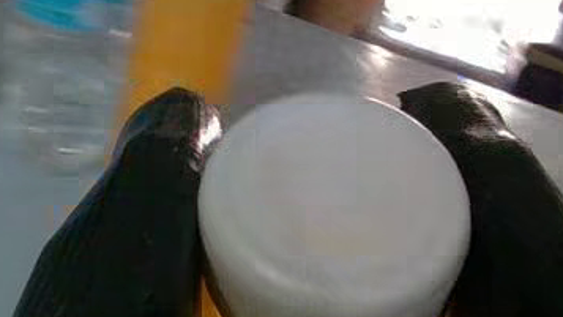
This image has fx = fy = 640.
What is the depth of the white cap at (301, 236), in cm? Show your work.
Physical size ~ 2.6 cm
Edges: (202, 236), (467, 236)
Size in pixels = 467 - 202 = 265 px
Depth = focal length * physical size / size in pixels = 640 * 2.6 / 265 = 6.3 cm
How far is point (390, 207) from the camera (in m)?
0.064
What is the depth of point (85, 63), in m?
0.331
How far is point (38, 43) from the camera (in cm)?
32.1
